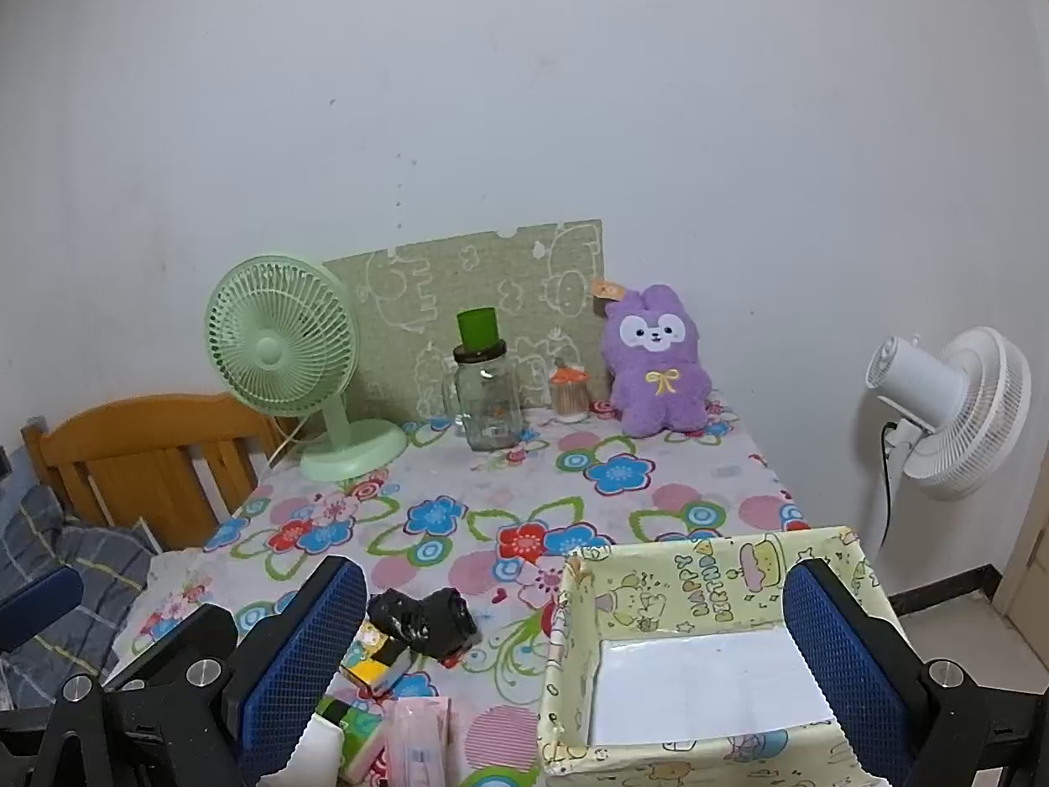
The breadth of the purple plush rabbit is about 4.8 inches.
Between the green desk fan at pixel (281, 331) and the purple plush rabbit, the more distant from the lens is the purple plush rabbit.
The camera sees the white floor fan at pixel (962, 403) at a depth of 24.4 inches.
